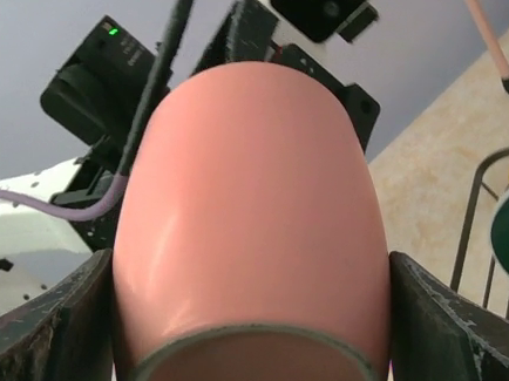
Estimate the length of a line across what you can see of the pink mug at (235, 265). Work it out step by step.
Actual span ≈ 6.6 cm
Opposite edges: (113, 269), (387, 262)
Span in pixels = √((387 - 113)² + (269 - 262)²) = 274 px
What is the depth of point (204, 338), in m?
0.10
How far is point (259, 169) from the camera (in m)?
0.12
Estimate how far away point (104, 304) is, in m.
0.12
